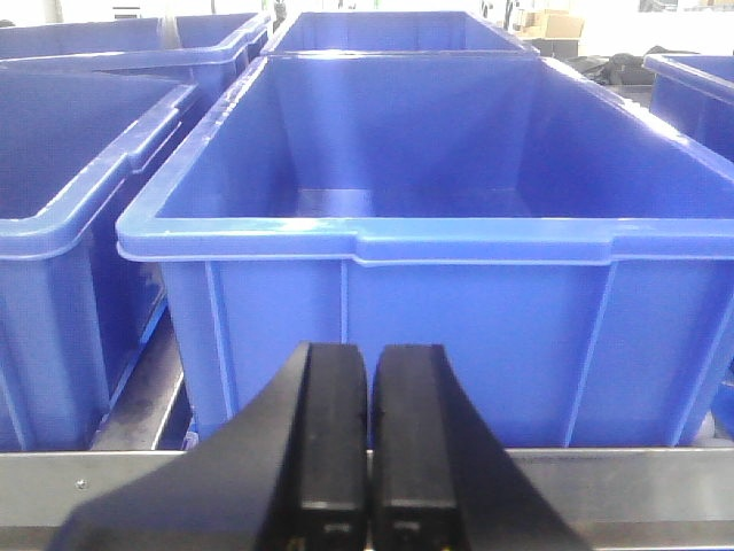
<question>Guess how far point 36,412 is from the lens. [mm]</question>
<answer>339 millimeters</answer>
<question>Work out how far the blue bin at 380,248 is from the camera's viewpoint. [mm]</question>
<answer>274 millimeters</answer>
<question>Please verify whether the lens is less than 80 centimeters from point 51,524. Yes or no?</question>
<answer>Yes</answer>
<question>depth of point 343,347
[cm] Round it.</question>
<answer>12 centimeters</answer>
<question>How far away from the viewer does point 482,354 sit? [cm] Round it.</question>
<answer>31 centimeters</answer>
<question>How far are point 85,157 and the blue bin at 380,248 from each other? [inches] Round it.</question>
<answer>18 inches</answer>
